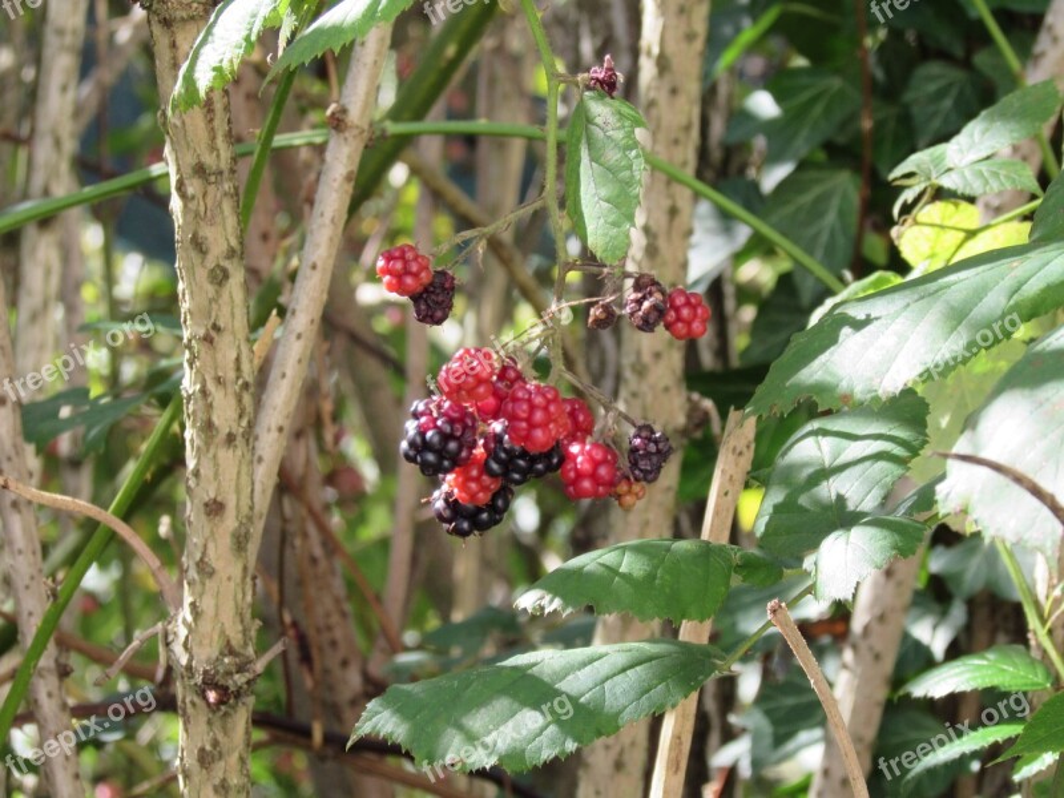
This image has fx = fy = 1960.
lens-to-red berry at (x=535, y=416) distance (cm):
42
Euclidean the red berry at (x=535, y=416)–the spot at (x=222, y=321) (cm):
7
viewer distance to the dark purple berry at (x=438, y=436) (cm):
43
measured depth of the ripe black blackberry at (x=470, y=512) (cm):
44
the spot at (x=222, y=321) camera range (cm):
43
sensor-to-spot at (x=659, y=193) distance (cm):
58
